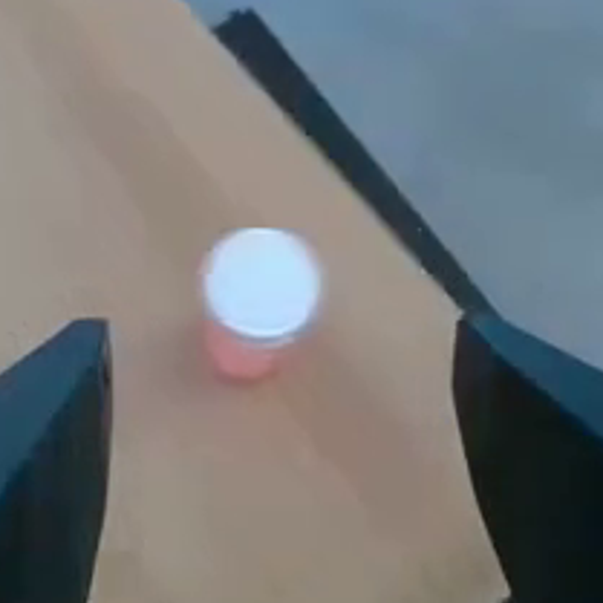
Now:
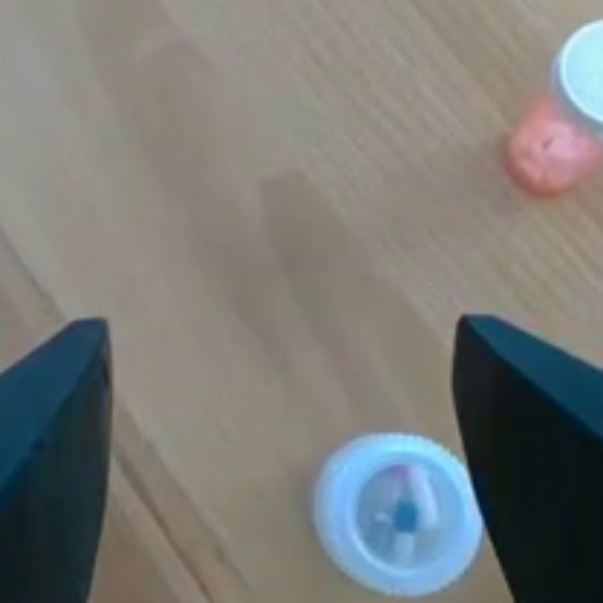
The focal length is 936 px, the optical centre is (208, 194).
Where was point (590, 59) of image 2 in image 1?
[235, 270]
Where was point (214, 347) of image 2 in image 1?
out of view
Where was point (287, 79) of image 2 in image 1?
out of view
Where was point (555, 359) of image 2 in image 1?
on the gripper
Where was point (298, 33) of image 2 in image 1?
[7, 212]
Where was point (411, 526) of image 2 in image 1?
out of view
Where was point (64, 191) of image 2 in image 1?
out of view
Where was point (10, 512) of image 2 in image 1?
on the gripper
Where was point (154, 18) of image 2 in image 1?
out of view
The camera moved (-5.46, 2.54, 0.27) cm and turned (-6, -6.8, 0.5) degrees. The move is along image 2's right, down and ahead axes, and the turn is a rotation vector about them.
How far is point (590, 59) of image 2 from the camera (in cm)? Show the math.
In image 1: (235, 270)
Lens distortion: small
Corrected for the turn = (235, 270) rotated by (6, 6.8, -0.5) degrees = (347, 171)
Shift in x = 347 − 590 = -243 px
Pixels from centre = 347 − 208 = 139 px
Depth = (focal length × move right − pixels from centre × move ahead) / shift = (936 × (-5.46) − 139 × 0.27) / (-243) = (-5110.56 − 37.53) / (-243) = -5148.09 / (-243) = 21.2 cm
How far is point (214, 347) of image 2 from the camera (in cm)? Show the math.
In image 1: out of view, so can't triangulate
Estimated depth ≈ 26.0 cm
